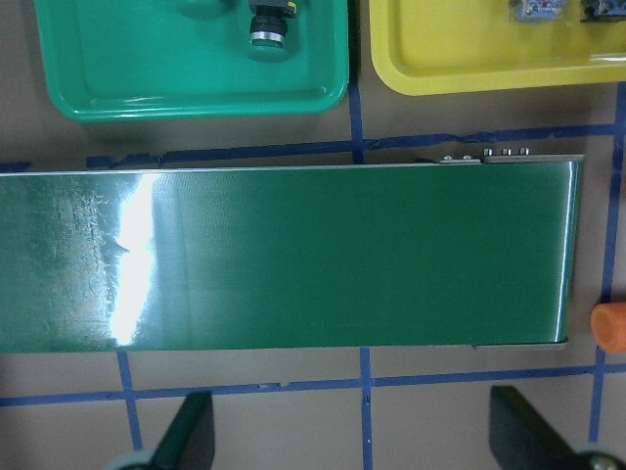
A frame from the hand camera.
Operator: Under 90 centimeters from my fingertips to the plain orange cylinder? Format: JSON
Robot: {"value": true}
